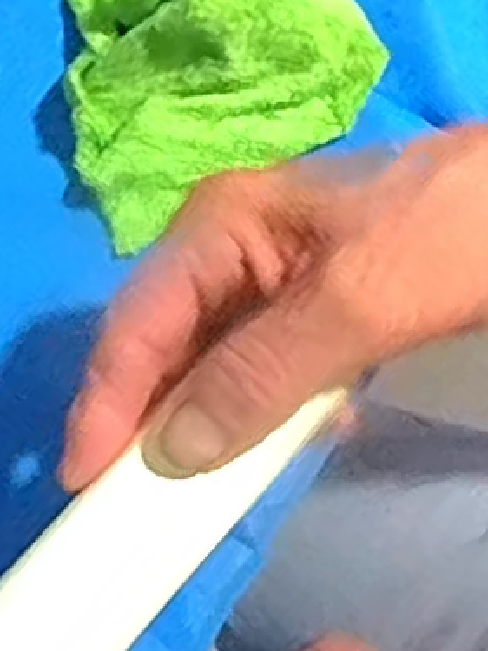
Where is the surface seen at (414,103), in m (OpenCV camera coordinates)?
(0.063, -0.082, 0.379)

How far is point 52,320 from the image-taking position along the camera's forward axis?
0.36 meters

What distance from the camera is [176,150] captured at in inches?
14.19

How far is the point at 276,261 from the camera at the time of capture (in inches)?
10.42

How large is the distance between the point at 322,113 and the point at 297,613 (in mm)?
212

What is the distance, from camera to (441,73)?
0.38m

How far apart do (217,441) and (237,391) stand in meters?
0.01

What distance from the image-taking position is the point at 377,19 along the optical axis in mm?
383

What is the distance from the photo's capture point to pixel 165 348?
26.5cm

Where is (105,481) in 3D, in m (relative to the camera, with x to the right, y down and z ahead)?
(-0.036, 0.040, 0.270)

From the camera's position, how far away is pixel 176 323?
0.26m

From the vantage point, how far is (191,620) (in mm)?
331

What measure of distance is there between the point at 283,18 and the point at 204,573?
185 mm

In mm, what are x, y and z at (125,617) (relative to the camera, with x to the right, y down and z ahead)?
(-31, 74, 272)

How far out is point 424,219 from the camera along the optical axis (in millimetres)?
248
